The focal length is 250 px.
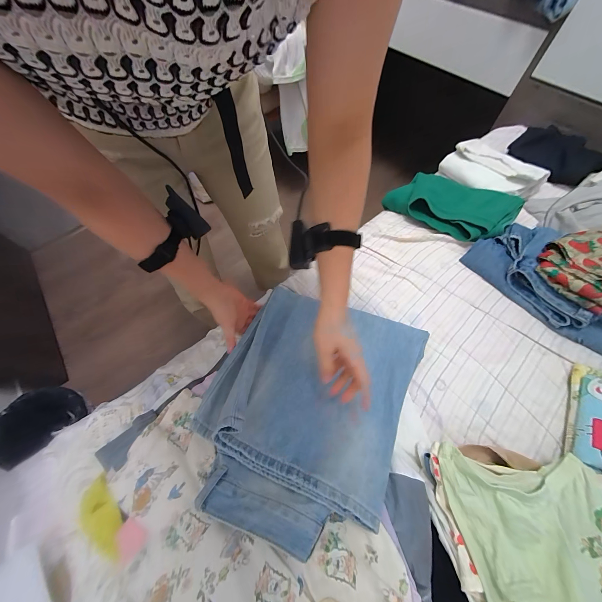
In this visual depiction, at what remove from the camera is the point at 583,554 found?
0.303 meters

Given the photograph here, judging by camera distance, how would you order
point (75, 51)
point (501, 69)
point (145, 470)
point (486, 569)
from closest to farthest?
point (75, 51), point (486, 569), point (145, 470), point (501, 69)

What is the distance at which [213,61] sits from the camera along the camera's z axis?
7.54 inches

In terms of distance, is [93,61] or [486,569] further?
[486,569]

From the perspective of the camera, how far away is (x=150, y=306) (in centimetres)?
110.8

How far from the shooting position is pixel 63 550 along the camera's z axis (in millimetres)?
367

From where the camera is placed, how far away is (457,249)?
0.636 meters

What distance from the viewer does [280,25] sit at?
0.688ft

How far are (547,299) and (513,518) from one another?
0.420 metres

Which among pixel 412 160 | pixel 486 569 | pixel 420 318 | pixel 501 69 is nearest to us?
pixel 486 569

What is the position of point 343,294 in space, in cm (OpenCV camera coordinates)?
(5.6, -0.8, 33.8)

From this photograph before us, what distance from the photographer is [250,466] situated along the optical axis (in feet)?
1.151

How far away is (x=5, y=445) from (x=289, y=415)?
82.9 cm

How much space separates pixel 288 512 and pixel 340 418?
0.137m

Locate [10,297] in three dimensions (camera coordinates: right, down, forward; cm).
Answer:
(-130.8, -1.5, 114.2)

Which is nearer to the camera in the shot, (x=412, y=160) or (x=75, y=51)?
(x=75, y=51)

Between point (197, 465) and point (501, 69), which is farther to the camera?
point (501, 69)

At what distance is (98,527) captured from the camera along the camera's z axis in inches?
14.24

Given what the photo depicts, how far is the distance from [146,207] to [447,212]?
680 mm

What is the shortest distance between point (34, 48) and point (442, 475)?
57.0 cm

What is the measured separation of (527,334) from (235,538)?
0.638 meters

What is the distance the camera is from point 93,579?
13.05 inches

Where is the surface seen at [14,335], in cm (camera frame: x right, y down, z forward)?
(-125.5, 14.9, 111.1)
